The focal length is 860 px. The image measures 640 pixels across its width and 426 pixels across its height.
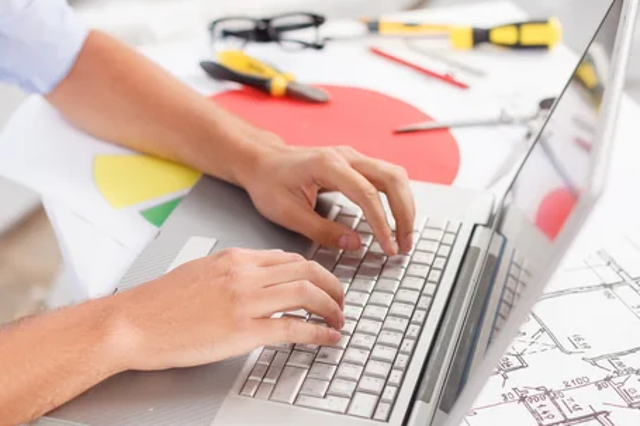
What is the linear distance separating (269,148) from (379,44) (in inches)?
14.8

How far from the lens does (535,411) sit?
646 mm

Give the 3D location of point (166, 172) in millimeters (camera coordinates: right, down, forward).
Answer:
(-161, -43, 900)

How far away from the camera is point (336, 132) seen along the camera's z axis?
965 millimetres

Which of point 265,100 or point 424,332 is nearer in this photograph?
point 424,332

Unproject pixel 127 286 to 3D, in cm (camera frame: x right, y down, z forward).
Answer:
(-16, 6, 72)

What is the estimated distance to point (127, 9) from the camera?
4.76 ft

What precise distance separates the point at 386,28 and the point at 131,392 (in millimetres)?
714

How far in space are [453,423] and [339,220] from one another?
1.03 ft

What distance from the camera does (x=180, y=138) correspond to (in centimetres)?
90

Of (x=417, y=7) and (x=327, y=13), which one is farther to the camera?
(x=417, y=7)

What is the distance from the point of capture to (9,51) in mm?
914

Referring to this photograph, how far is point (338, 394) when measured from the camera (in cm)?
60

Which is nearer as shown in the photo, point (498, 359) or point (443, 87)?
point (498, 359)

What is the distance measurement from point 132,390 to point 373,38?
2.33 feet

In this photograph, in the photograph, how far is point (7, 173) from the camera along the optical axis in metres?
0.89

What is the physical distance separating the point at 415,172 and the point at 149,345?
39 centimetres

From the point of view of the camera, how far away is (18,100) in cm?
164

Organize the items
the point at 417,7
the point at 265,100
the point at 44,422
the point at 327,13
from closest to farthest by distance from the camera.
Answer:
the point at 44,422 → the point at 265,100 → the point at 327,13 → the point at 417,7

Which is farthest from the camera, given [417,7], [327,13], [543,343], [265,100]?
[417,7]

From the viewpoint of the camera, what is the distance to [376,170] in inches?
31.1

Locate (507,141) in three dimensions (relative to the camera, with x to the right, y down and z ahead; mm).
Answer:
(210, -80, 965)

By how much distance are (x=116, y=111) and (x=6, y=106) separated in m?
0.81
